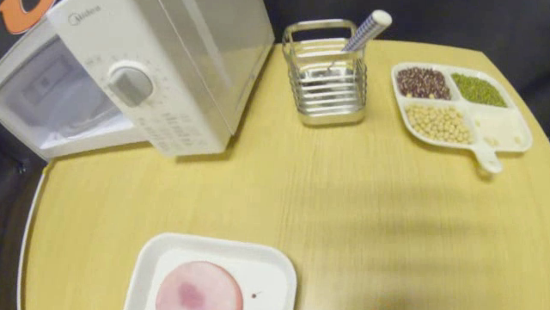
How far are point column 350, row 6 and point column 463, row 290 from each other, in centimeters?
53.3 cm
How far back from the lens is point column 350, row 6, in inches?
17.8 in
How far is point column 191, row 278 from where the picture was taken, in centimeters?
20.1 cm
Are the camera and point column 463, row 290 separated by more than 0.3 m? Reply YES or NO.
NO
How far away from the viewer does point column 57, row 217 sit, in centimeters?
31.1 cm
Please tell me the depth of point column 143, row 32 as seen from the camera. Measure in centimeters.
15.9 cm
